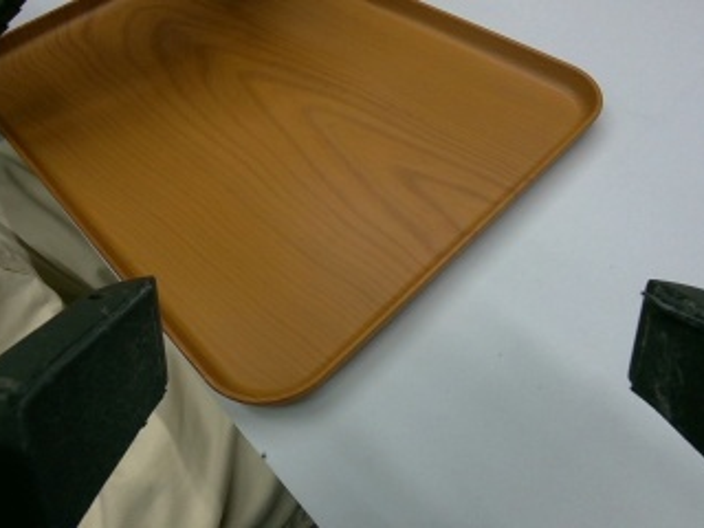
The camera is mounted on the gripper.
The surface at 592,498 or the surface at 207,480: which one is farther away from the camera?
The surface at 207,480
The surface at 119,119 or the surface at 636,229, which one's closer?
The surface at 636,229
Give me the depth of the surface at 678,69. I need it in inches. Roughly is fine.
11 in
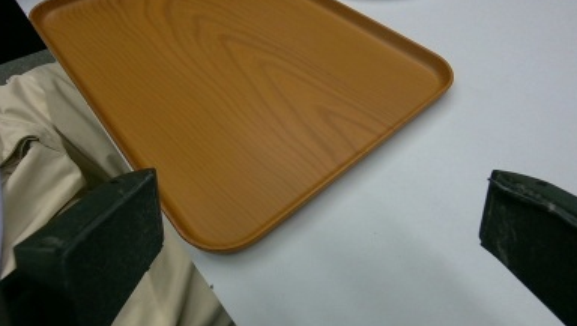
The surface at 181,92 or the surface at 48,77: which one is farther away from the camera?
The surface at 48,77
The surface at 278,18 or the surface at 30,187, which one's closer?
The surface at 30,187
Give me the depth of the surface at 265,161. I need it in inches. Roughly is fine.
9 in
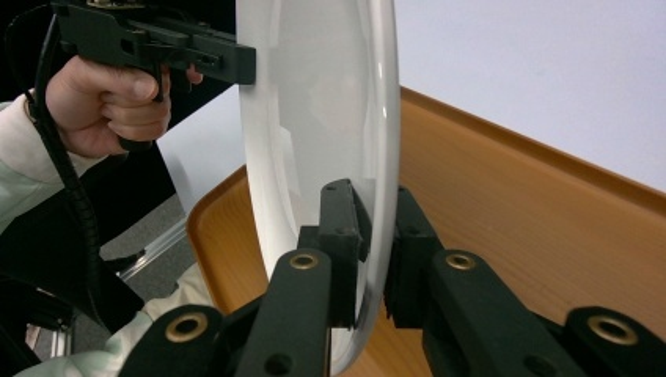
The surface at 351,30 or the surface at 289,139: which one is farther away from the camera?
The surface at 289,139
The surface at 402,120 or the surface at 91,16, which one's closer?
The surface at 91,16
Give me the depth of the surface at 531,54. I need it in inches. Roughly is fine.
13 in
